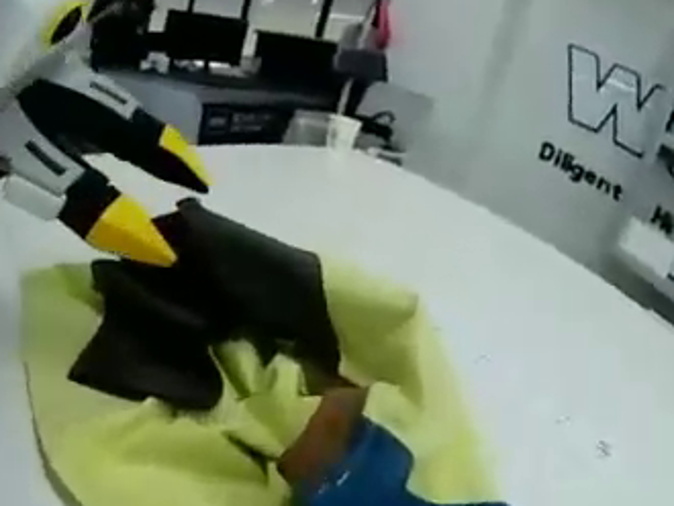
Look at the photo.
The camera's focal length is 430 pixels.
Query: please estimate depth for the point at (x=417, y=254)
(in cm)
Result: ~50.4 centimeters
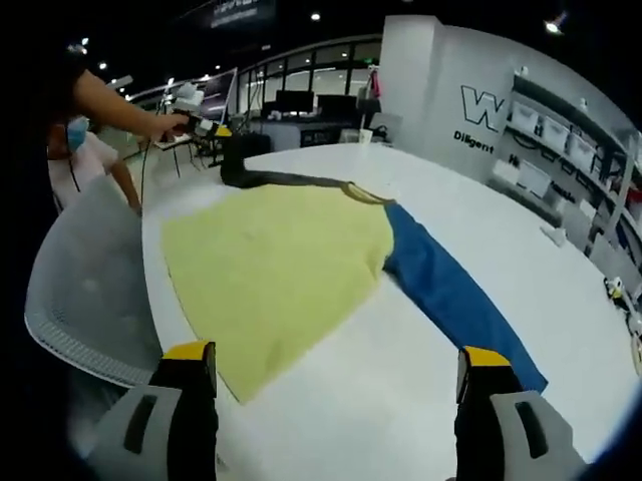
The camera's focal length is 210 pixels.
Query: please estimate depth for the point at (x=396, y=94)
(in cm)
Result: ~200.2 centimeters
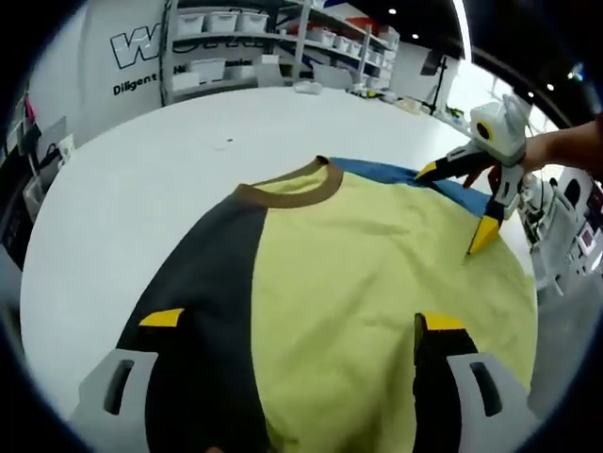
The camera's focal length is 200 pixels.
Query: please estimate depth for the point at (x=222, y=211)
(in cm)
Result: ~17.8 centimeters
